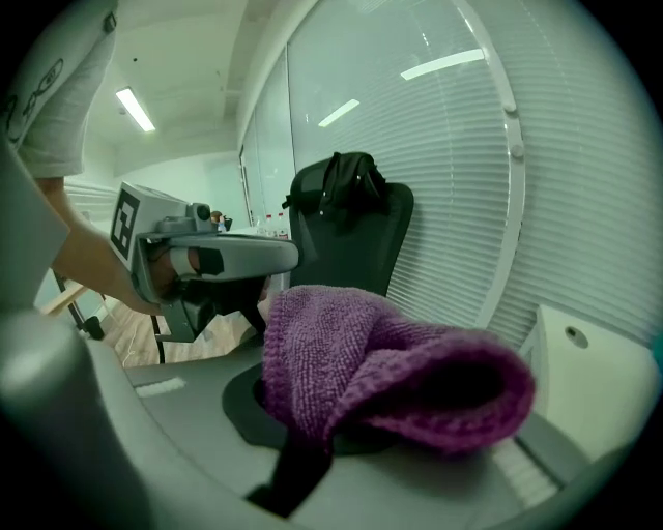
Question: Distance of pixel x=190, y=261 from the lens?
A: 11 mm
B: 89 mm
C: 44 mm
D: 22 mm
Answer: B: 89 mm

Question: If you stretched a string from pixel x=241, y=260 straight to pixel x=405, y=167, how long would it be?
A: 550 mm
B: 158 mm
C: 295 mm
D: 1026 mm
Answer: A: 550 mm

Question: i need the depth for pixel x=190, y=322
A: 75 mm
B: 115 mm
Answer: B: 115 mm

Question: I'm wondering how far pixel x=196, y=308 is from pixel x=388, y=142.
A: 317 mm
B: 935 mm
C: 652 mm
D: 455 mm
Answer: C: 652 mm

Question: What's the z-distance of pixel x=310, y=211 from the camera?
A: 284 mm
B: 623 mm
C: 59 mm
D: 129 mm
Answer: B: 623 mm

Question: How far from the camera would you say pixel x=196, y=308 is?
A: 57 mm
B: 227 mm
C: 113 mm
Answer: C: 113 mm

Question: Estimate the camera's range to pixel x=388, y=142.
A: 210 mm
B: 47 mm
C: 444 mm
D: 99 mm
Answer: C: 444 mm

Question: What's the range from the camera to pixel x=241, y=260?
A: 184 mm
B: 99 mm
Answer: B: 99 mm

